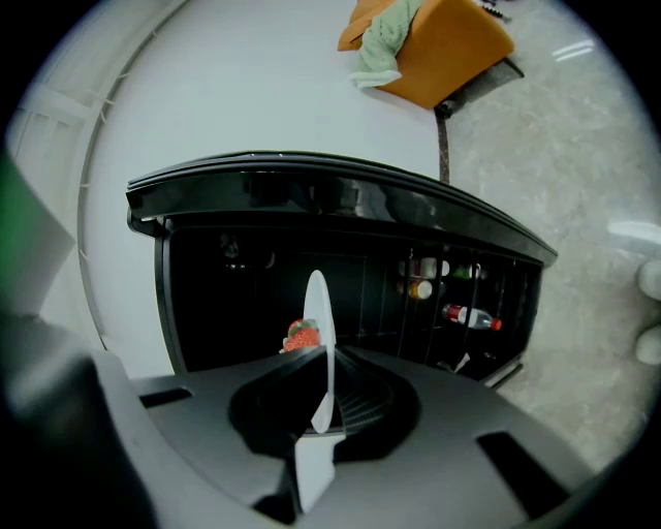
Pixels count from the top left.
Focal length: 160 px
Are the camera and the open black fridge @ column 259, row 280 separated by more than 180 mm? Answer in JSON.
Answer: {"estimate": true}
Report the depth value at the spot at column 366, row 256. Answer in mm. Answer in JSON.
Answer: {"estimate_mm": 481}
How far does the spot at column 396, row 203 sit from the spot at column 427, row 206 (mm)? Answer in JSON.
Answer: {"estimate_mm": 34}
Roughly how far is the open black fridge @ column 259, row 280 from the spot at column 435, row 216 in the actual scene (mm)? Answer in JSON.
Answer: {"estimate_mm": 471}
Could you check if the spot at column 427, row 206 is closer to the camera than 300 mm? Answer in JSON.
Answer: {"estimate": true}
Tell me the distance from the camera to the spot at column 311, row 204. Answer in mm. Answer in JSON.
Answer: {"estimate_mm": 123}
What's the camera depth reading for the spot at column 435, row 216 (mm)? Answer in JSON.
Answer: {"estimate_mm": 137}
